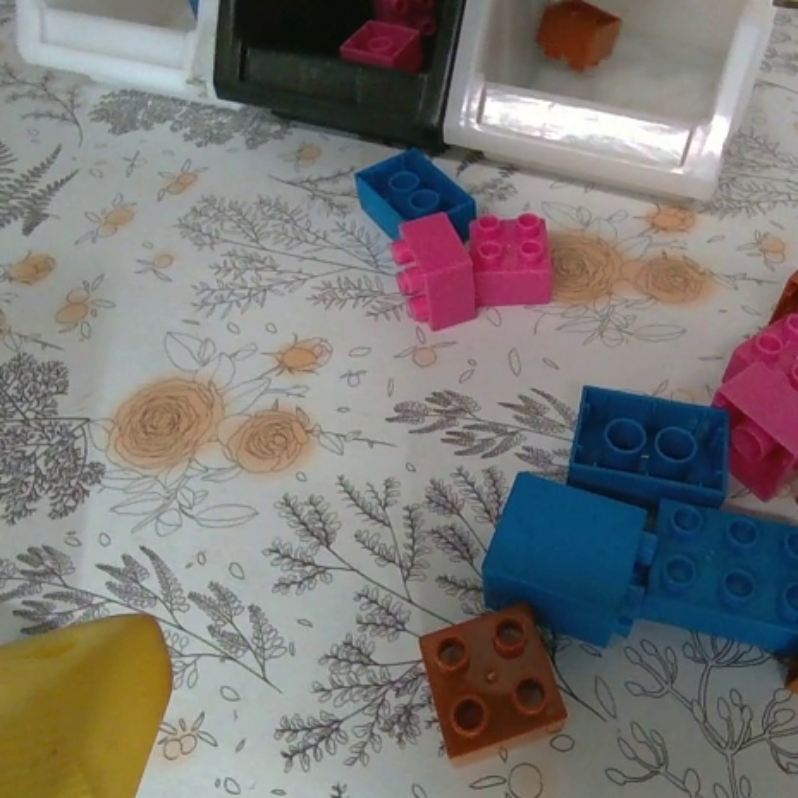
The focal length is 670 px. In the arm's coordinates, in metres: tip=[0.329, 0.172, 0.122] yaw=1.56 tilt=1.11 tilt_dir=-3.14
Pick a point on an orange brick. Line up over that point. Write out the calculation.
Orange brick: pixel (492, 680)
Where the gripper would land: (511, 773)
Offset right in the image ≈ -0.004 m
Offset up in the image ≈ 0.018 m
Image right, in the arm's axes = (cos(yaw), sin(yaw)) = (cos(1.56), sin(1.56)) = (0.011, 1.000)
Image up, in the arm's axes = (-sin(yaw), cos(yaw)) = (-1.000, 0.011)
Move = offset right × image right + offset up × image up = -0.004 × (0.011, 1.000) + 0.018 × (-1.000, 0.011) = (-0.018, -0.004) m
Goal = tip + move = (0.329, 0.172) + (-0.018, -0.004) = (0.311, 0.168) m
Length of the move = √((-0.018)² + (-0.004)²) = 0.018 m
Already lined up (within 0.02 m)? 0.018 < 0.02, so yes
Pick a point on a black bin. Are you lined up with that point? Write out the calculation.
Black bin: pixel (325, 104)
Where the gripper would land: (511, 773)
Offset right in the image ≈ -0.079 m
Offset up in the image ≈ 0.270 m
Image right, in the arm's axes = (cos(yaw), sin(yaw)) = (cos(1.56), sin(1.56)) = (0.011, 1.000)
Image up, in the arm's axes = (-sin(yaw), cos(yaw)) = (-1.000, 0.011)
Move = offset right × image right + offset up × image up = -0.079 × (0.011, 1.000) + 0.270 × (-1.000, 0.011) = (-0.271, -0.076) m
Goal = tip + move = (0.329, 0.172) + (-0.271, -0.076) = (0.058, 0.096) m
Length of the move = √((-0.271)² + (-0.076)²) = 0.281 m
Lined up (within 0.02 m)? 0.281 ≥ 0.02, so no
